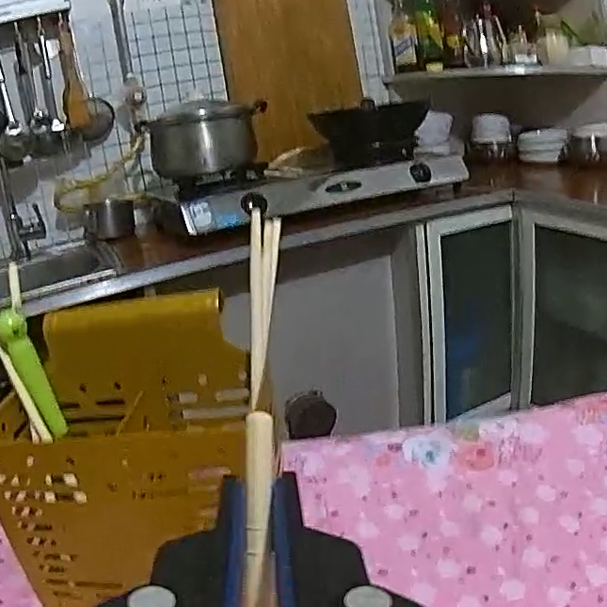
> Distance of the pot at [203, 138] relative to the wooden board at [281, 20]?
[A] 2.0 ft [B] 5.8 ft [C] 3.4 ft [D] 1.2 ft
[A]
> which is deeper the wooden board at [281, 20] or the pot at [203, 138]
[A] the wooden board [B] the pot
[A]
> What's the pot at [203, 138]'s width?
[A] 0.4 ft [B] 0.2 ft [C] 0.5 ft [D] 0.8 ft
[D]
